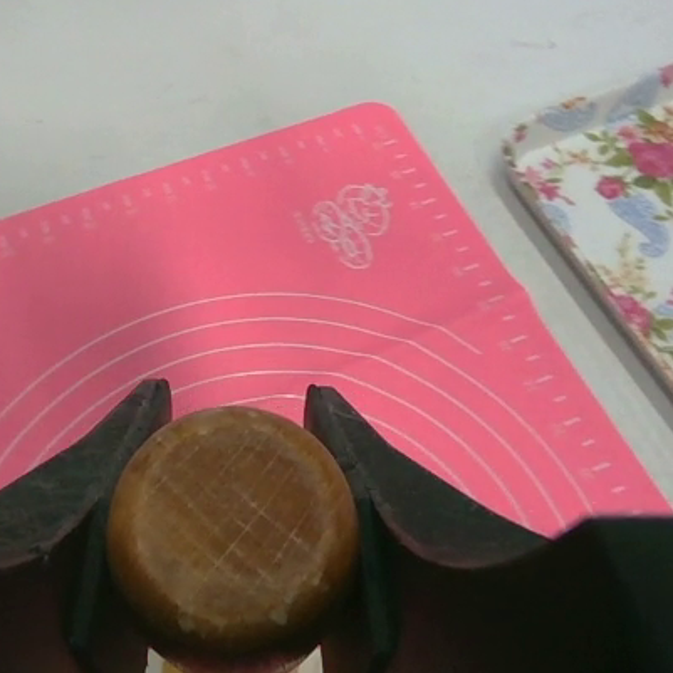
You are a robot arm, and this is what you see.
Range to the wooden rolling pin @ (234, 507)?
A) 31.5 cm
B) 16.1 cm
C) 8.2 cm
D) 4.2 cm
C
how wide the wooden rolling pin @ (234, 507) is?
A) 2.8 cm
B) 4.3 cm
A
